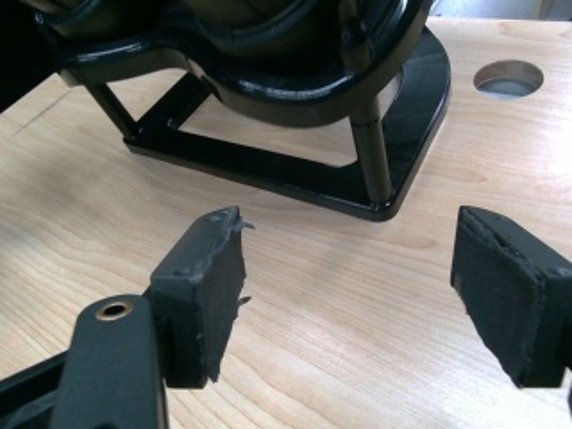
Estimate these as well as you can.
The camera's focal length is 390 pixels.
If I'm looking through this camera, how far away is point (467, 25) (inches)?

About 13.6 inches from the camera.

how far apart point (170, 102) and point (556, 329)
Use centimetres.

Estimated: 38.3 centimetres.

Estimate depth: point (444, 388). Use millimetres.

I'd say 179 millimetres.

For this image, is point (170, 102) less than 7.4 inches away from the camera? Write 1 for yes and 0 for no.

0

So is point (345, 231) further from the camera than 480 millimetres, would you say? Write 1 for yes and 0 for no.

0

